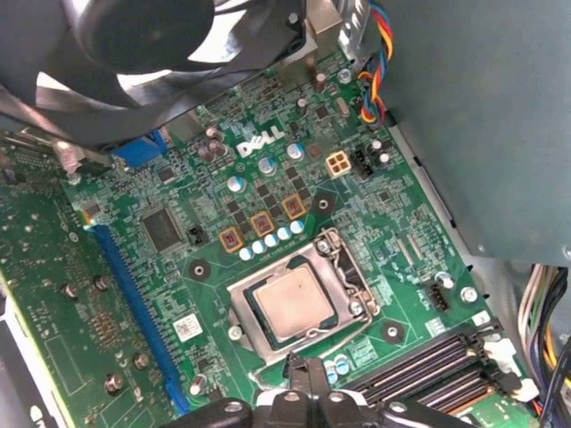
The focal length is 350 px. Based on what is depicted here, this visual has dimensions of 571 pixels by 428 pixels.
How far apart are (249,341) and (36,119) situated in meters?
0.132

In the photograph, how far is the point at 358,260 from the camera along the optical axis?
0.185 m

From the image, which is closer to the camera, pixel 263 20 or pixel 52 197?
pixel 263 20

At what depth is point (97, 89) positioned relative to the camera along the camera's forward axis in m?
0.117

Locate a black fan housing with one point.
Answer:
[135,45]

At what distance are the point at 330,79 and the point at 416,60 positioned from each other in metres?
0.056

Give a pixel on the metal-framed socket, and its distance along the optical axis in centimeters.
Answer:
(356, 295), 18.1 centimeters

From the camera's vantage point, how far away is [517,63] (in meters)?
0.097

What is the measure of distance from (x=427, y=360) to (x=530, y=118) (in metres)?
0.124

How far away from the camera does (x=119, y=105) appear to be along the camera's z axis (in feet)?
0.422

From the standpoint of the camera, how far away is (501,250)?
159 mm

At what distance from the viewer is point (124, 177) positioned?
19.4 cm

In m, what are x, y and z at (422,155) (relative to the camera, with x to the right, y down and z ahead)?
(0.072, -0.033, 0.185)

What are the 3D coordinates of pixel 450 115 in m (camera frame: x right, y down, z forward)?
(0.067, -0.042, 0.142)

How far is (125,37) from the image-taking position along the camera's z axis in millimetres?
90

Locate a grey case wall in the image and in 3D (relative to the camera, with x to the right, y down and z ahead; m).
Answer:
(482,117), at (0.070, -0.036, 0.124)

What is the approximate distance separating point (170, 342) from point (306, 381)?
9.3cm

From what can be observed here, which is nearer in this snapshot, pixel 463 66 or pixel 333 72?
pixel 463 66

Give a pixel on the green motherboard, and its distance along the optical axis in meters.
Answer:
[393,268], 0.184 meters

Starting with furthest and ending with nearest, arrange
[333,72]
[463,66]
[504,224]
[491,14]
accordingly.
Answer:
[333,72]
[504,224]
[463,66]
[491,14]

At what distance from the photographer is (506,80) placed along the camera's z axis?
104 mm
